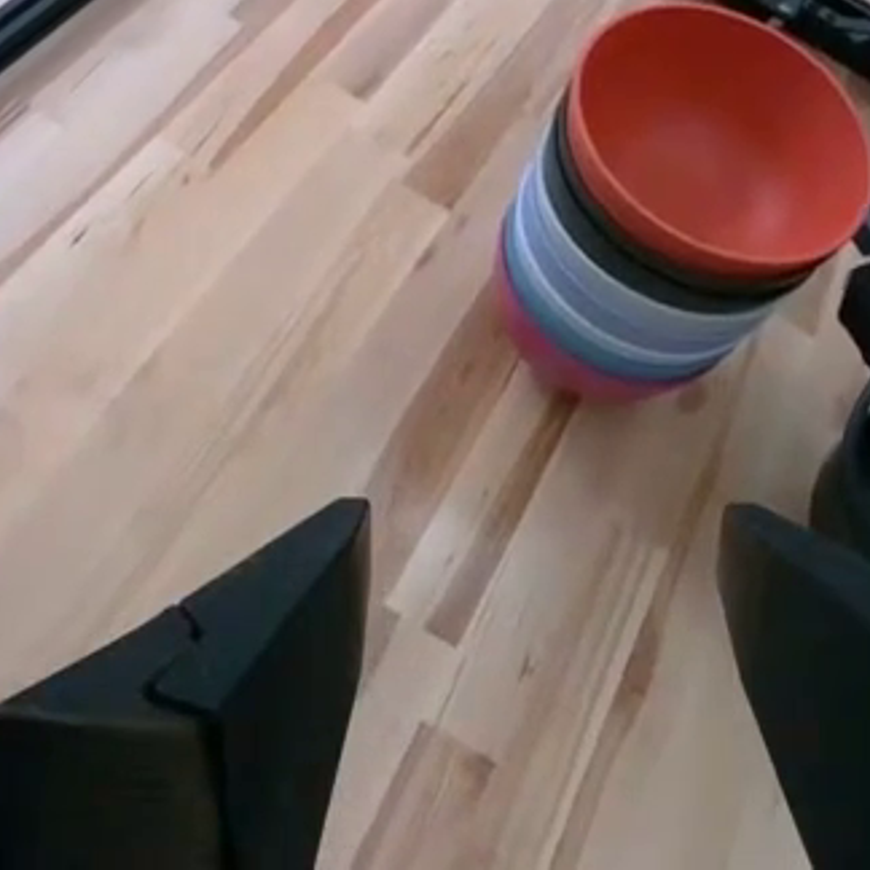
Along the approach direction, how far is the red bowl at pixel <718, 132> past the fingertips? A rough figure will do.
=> 38 cm.
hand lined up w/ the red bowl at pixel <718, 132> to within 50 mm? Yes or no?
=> No.
